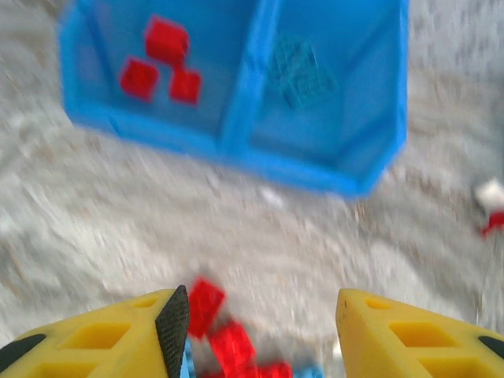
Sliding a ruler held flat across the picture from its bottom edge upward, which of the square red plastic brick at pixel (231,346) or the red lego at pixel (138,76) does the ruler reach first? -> the square red plastic brick
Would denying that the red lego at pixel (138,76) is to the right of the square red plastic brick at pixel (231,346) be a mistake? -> no
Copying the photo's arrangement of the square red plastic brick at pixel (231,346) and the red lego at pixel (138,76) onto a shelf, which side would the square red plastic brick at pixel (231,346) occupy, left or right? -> right
